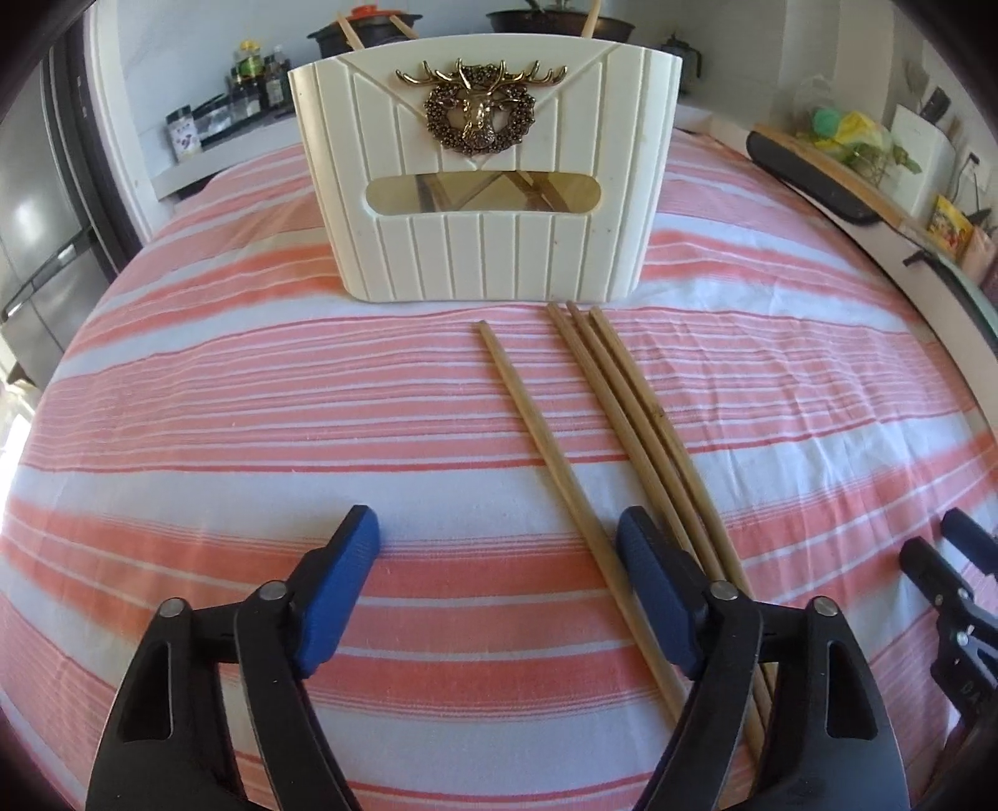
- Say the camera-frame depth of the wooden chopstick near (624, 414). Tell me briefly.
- The depth of the wooden chopstick near (624, 414) is 139 mm.
